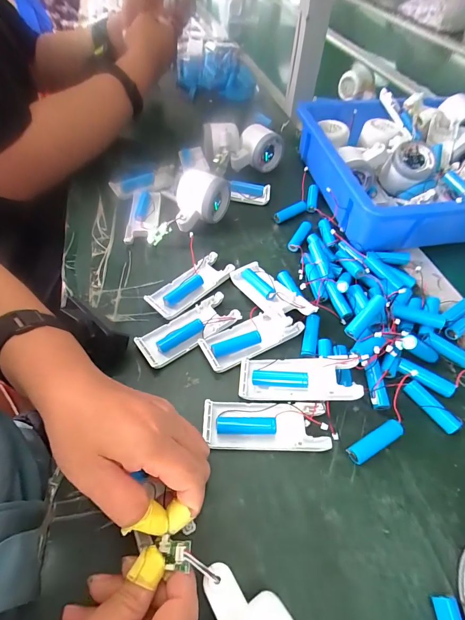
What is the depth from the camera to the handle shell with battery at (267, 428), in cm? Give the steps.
Edges: (202, 432), (330, 436)
Real size across the line of sight ≈ 11.1 cm
Size in pixels = √((330 - 202)² + (436 - 432)²) = 128 px
Focal length ≈ 320 px
Distance = focal length × real size / size in pixels = 320 × 11.1 / 128 = 27.8 cm
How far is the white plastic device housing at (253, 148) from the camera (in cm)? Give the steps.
Edges: (230, 155), (282, 155)
Real size across the line of sight ≈ 8.3 cm
Size in pixels = 282 - 230 = 52 px
Distance = focal length × real size / size in pixels = 320 × 8.3 / 52 = 51.1 cm
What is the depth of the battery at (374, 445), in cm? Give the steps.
Edges: (350, 459), (400, 423)
Real size across the line of sight ≈ 5.2 cm
Size in pixels = √((400 - 350)² + (459 - 423)²) = 62 px
Distance = focal length × real size / size in pixels = 320 × 5.2 / 62 = 26.8 cm
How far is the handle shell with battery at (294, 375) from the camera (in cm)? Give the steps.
Edges: (238, 390), (363, 387)
Real size across the line of sight ≈ 11.4 cm
Size in pixels = √((363 - 238)² + (390 - 387)²) = 125 px
Distance = focal length × real size / size in pixels = 320 × 11.4 / 125 = 29.2 cm
